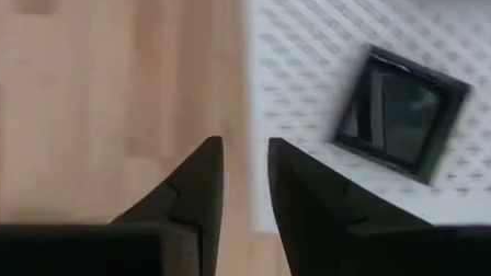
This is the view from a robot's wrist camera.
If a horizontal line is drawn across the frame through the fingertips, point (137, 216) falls below it.
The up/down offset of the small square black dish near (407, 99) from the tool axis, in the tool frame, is 23 mm down.
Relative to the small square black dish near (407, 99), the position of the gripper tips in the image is lower.
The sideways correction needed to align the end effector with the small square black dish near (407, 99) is 106 mm to the right.
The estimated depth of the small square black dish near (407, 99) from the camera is 212 mm.
